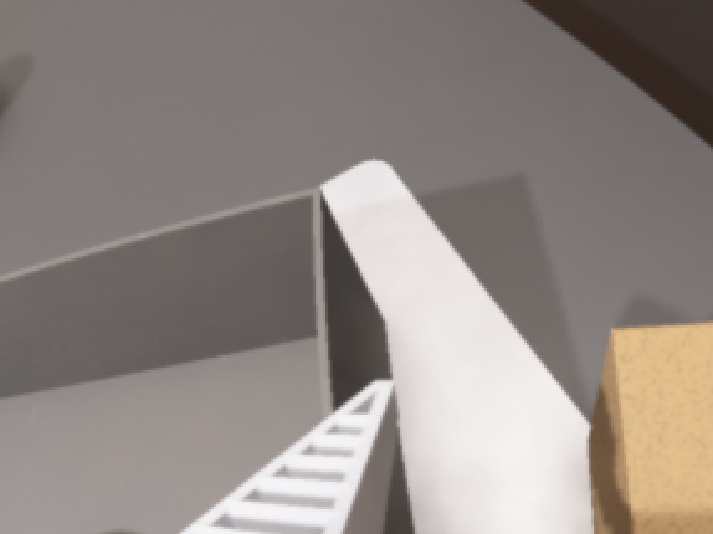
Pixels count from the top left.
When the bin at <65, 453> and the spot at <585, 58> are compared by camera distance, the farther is the spot at <585, 58>.
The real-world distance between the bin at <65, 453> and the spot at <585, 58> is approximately 0.32 m.
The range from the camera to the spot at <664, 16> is 0.45 m.
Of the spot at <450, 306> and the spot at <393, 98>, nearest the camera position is the spot at <450, 306>.
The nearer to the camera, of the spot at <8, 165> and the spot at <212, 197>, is the spot at <212, 197>.
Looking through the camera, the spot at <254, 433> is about 0.23 m away.
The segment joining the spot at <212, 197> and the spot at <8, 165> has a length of 0.20 m.
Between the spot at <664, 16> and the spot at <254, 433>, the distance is 0.47 m.
